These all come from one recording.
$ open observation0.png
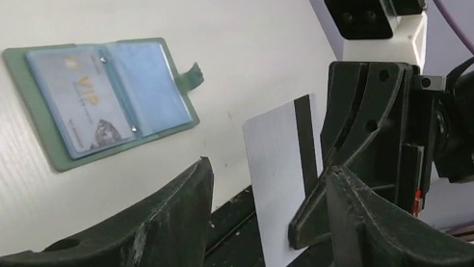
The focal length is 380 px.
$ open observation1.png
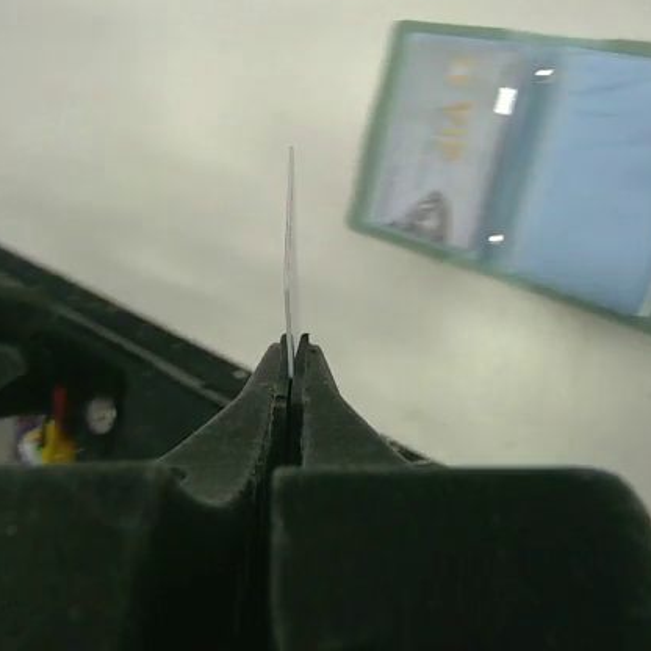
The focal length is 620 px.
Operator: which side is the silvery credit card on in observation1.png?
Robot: right
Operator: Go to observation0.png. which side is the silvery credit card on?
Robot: left
